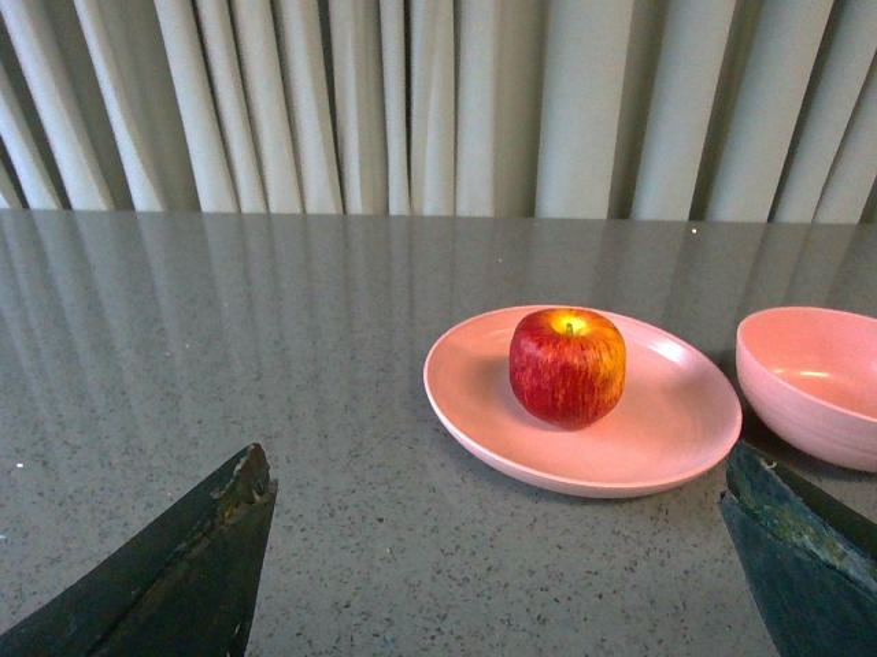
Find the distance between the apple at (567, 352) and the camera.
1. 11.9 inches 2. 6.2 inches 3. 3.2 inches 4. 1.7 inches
1
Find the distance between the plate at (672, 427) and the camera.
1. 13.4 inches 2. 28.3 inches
1
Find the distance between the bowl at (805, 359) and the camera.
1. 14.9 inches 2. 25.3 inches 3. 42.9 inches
1
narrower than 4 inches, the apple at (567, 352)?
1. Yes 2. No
1
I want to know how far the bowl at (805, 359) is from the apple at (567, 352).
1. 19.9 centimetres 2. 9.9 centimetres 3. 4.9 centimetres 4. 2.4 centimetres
1
